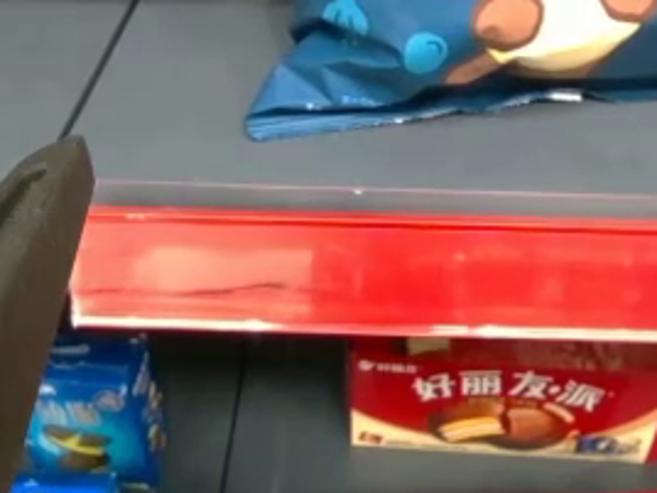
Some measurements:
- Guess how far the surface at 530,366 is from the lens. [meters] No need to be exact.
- roughly 0.58 meters
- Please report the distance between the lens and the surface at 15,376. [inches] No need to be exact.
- roughly 4 inches
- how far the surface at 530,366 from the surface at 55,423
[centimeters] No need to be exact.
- roughly 34 centimeters
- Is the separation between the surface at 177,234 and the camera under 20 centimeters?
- nope
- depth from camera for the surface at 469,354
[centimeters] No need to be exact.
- roughly 58 centimeters
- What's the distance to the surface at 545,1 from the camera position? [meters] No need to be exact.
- roughly 0.25 meters
